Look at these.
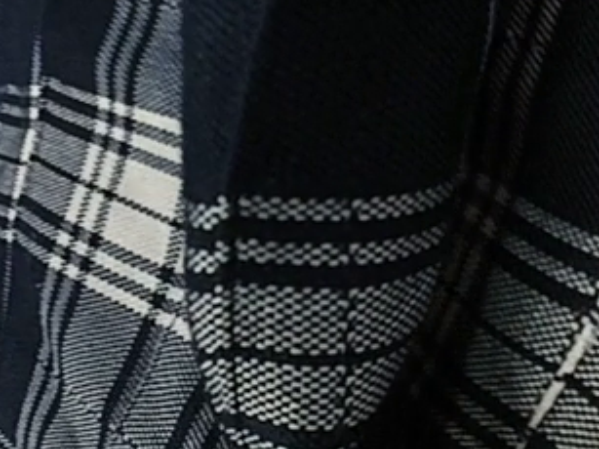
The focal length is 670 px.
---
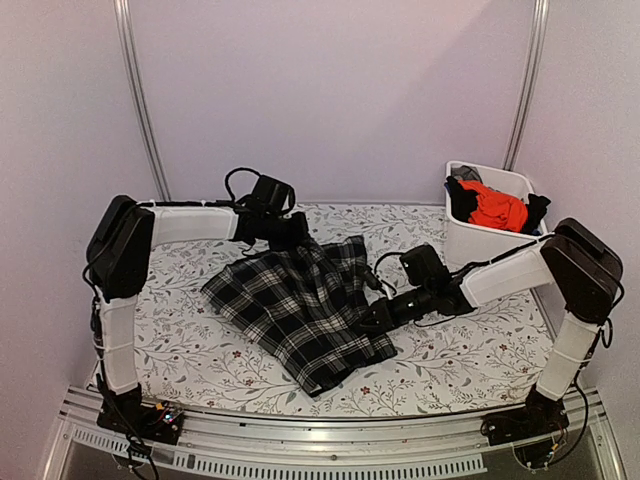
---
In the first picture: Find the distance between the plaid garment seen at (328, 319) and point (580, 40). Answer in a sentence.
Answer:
That's roughly 2.1 in.
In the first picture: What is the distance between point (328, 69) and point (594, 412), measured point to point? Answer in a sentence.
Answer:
My estimate is 2.3 in.
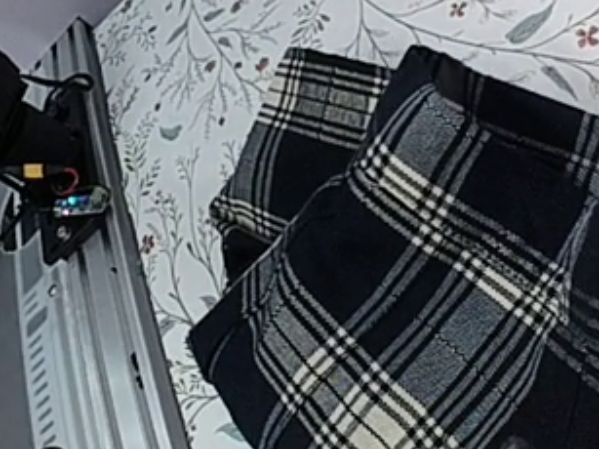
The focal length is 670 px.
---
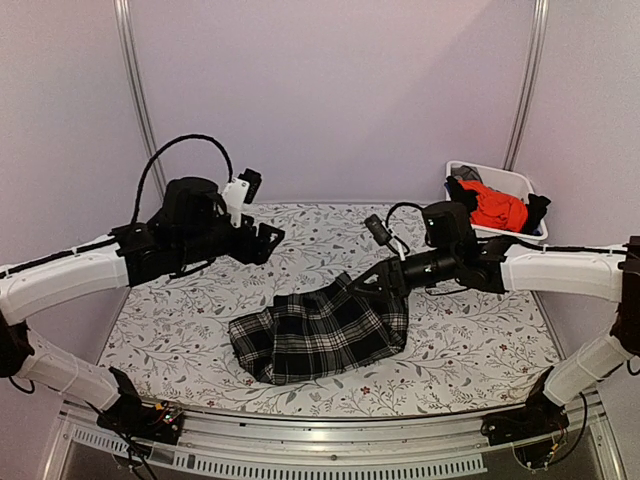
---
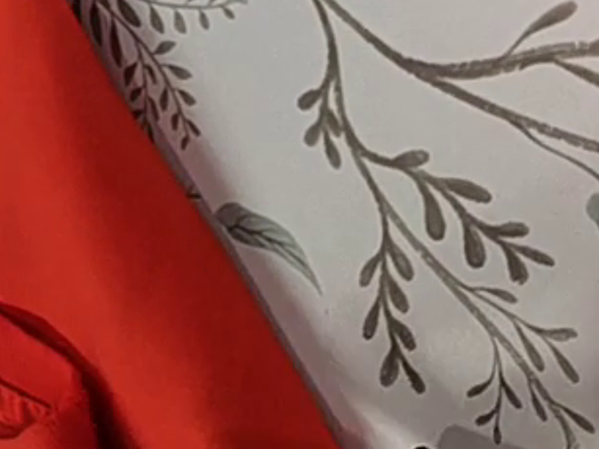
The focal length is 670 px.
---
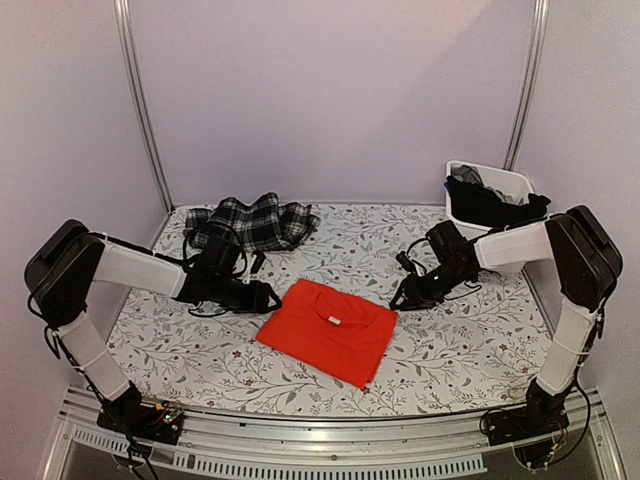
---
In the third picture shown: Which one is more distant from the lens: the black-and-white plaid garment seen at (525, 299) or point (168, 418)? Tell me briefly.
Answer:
Probably point (168, 418).
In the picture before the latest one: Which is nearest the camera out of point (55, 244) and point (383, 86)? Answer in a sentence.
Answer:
Point (383, 86) is nearer the lens.
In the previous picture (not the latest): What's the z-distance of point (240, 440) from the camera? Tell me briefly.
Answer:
Looks like 4.4 in.
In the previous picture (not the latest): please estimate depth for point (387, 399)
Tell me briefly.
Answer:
4.4 in.
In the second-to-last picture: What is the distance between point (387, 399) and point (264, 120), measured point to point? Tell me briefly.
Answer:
About 2.1 in apart.
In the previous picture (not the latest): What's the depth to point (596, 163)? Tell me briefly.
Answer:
Around 3.4 in.
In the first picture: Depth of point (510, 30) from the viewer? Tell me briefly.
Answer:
Roughly 3.8 in.
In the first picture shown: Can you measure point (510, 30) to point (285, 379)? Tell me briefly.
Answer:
Roughly 2.4 in in a straight line.
